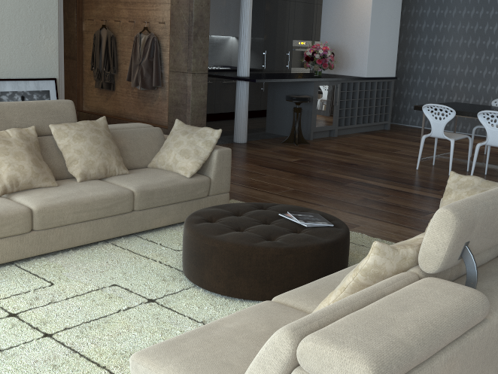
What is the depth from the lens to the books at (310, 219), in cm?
427.6
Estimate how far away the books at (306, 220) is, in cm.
427.0
